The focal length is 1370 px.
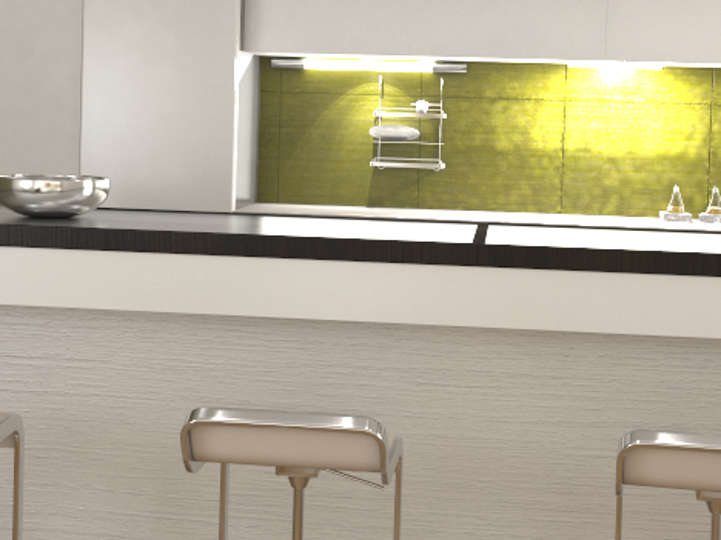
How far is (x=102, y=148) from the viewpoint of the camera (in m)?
4.64

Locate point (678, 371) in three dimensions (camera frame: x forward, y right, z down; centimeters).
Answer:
(338, 78, 25)

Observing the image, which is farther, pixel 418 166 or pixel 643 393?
pixel 418 166

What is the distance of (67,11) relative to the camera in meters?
4.60

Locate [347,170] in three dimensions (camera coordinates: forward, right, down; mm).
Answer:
(5029, -48, -371)

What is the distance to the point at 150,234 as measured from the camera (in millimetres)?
3269

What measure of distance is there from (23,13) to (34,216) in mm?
1324

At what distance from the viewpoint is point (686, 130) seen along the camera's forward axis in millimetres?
4880

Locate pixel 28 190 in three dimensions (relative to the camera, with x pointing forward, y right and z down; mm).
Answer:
(3479, -847, -205)

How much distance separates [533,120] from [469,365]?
173 cm

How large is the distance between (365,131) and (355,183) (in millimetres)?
197

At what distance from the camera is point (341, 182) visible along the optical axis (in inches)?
198

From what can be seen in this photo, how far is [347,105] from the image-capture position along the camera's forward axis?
5.00m

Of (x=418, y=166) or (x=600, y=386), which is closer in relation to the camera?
(x=600, y=386)

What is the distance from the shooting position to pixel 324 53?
15.3 ft

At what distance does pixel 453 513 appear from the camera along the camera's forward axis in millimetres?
3477

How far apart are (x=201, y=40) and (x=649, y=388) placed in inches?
79.5

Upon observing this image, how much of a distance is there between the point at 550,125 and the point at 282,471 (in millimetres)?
2448

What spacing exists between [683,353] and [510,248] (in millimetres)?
544

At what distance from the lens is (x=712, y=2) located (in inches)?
177
